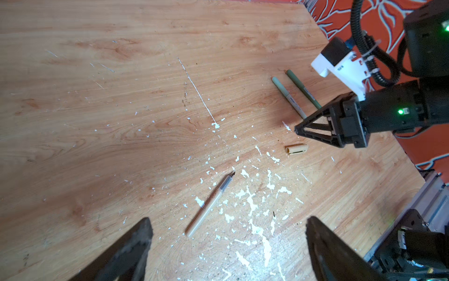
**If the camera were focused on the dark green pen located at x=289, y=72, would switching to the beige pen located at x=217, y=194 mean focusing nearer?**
Yes

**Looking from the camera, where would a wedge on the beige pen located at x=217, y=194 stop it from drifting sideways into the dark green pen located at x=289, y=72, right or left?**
Right

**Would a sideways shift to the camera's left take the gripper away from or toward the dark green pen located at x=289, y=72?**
Away from

